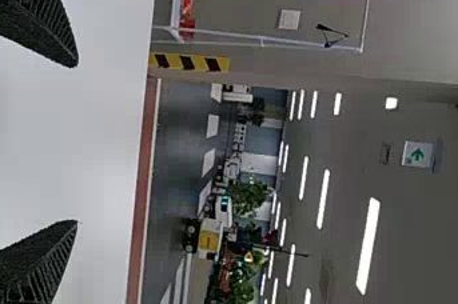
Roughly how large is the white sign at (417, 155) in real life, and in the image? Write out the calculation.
True size ≈ 21.9 cm
Opposite edges: (416, 167), (419, 143)
Apparent size = √((419 − 416)² + (167 − 143)²) = 24 px
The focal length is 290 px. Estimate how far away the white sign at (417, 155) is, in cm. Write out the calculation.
Depth = focal length × true size ÷ apparent size = 290 × 21.9 ÷ 24 = 264.6 cm
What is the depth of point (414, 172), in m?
2.90
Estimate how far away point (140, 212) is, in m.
3.14
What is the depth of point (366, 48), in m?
1.81
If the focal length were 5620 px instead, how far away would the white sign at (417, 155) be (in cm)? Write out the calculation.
Depth = focal length × true size ÷ apparent size = 5620 × 21.9 ÷ 24 = 5128.2 cm
